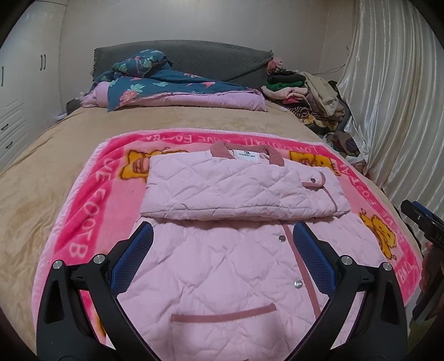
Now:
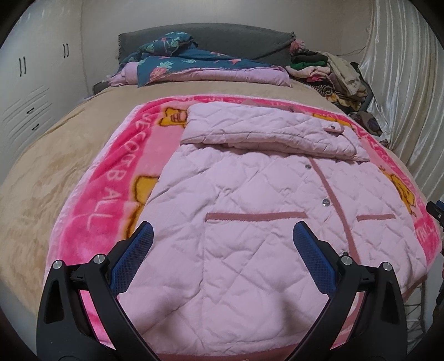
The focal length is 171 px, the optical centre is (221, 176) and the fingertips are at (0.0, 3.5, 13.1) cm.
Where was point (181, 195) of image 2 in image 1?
[144, 293]
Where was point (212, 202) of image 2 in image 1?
[176, 301]
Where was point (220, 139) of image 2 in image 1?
[182, 216]
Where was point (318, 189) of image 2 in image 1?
[291, 270]
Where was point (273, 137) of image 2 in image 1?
[243, 212]
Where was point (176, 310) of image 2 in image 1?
out of view
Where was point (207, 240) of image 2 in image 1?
[175, 341]
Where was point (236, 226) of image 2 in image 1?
[202, 328]
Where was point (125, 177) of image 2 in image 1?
[87, 255]
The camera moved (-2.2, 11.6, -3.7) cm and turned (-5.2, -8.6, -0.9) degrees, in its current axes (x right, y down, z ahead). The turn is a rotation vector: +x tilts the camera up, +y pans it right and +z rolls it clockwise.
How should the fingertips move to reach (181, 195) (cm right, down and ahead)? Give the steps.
Same point in image 1: (144, 293)
Lens distortion: too large to triangulate
Estimated depth ≈ 24.1 cm
Right of the camera = (x - centre x) * depth / focal length = (181 - 221) * 24.1 / 171 = -5.6 cm
Down from the camera = (y - centre y) * depth / focal length = (195 - 176) * 24.1 / 171 = 2.7 cm
From the fingertips = (right, down, depth) - fingertips = (-5.6, 2.7, 24.1) - (0.0, 3.5, 13.1) = (-5.6, -0.8, 11.0) cm
Would the fingertips close on that exact spot? no
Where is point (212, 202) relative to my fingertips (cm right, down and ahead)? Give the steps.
Same point in image 1: (176, 301)
Lens distortion: too large to triangulate
Estimated depth ≈ 23.8 cm
Right of the camera = (x - centre x) * depth / focal length = (212 - 221) * 23.8 / 171 = -1.3 cm
Down from the camera = (y - centre y) * depth / focal length = (202 - 176) * 23.8 / 171 = 3.6 cm
From the fingertips = (right, down, depth) - fingertips = (-1.3, 3.6, 23.8) - (0.0, 3.5, 13.1) = (-1.3, 0.1, 10.7) cm
Would the fingertips close on that exact spot? no
